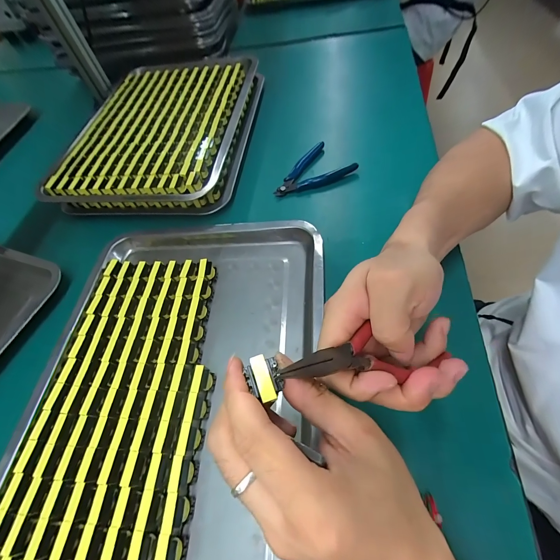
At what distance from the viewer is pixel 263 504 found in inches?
4.80

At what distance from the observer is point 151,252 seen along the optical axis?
379mm

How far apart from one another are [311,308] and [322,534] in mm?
197

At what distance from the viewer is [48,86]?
2.348 ft

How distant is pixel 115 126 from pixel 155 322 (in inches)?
14.66

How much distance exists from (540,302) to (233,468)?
34.6 centimetres

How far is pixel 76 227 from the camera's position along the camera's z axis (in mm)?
415

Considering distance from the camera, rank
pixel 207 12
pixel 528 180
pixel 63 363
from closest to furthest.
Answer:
pixel 528 180 < pixel 63 363 < pixel 207 12

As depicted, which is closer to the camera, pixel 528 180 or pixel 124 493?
pixel 124 493

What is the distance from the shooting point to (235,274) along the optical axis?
1.114ft

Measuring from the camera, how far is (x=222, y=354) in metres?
0.290

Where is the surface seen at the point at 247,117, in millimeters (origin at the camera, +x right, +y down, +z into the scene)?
(-60, -299, 509)

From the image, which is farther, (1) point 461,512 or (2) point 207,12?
(2) point 207,12

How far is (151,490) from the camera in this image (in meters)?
0.219

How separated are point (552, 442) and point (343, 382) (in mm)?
289

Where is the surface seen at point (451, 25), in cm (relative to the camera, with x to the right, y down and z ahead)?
(61.4, -90.9, 99.1)

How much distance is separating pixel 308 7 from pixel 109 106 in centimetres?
58.4

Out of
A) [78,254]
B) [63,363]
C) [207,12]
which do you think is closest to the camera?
[63,363]

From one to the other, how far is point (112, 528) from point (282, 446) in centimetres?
19.3

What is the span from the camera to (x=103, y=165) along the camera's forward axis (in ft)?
1.354

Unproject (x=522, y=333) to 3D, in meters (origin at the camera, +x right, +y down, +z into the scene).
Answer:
(0.273, 0.060, 0.312)

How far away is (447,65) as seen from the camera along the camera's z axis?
42.07 inches
